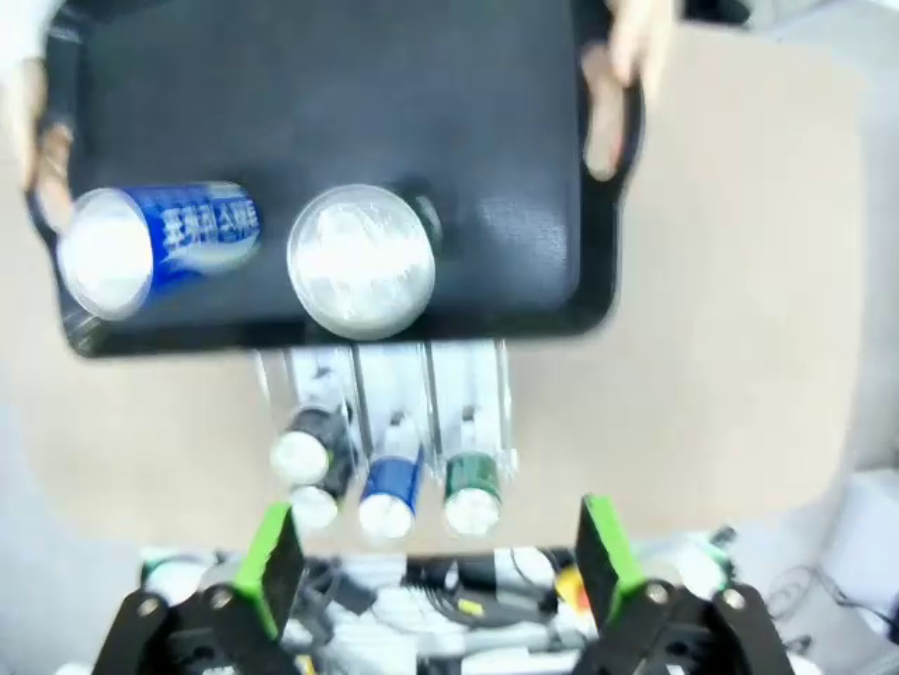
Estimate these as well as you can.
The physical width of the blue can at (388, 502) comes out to 4.5 centimeters.
